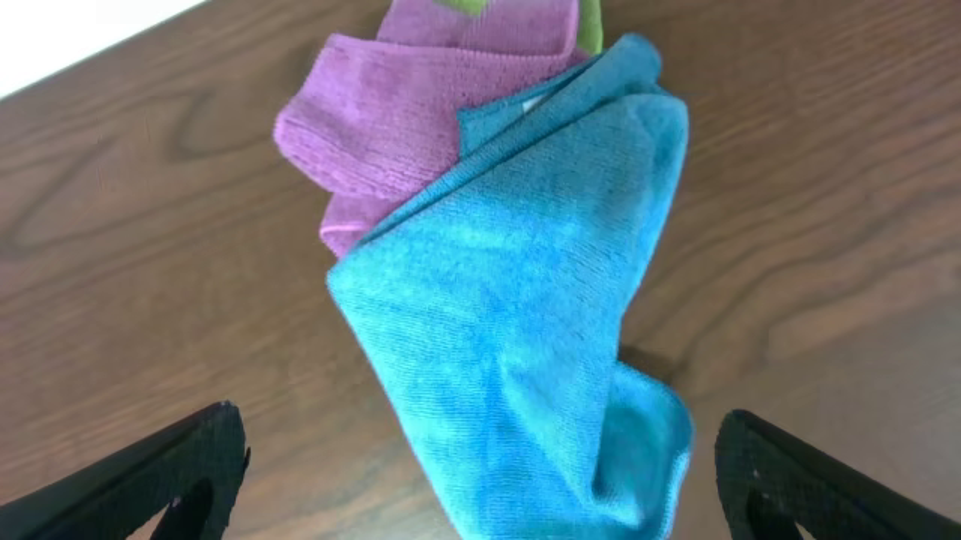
Estimate how much forward motion is left before the fingertips draw even with the blue cloth at x=485, y=285. I need it in cm. -> 14.0 cm.
Tell me the sideways distance I'd have to cover to line up with the blue cloth at x=485, y=285. I need it in cm. -> Right: 0.4 cm.
